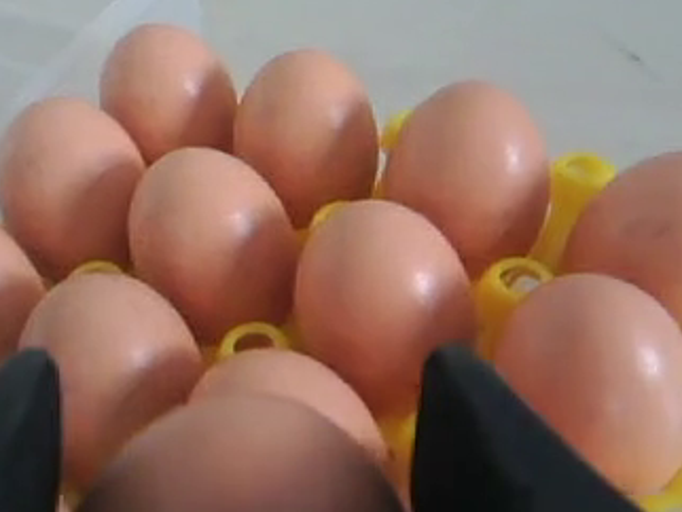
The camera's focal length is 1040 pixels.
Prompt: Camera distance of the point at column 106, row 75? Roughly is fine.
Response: about 31 cm

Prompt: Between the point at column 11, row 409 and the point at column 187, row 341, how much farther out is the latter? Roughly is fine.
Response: about 15 cm

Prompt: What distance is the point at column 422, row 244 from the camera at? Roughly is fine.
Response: about 25 cm

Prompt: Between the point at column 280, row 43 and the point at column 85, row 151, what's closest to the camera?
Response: the point at column 85, row 151

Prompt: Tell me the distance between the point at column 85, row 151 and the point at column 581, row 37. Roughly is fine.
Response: about 22 cm

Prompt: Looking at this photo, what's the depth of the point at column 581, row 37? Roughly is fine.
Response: about 41 cm

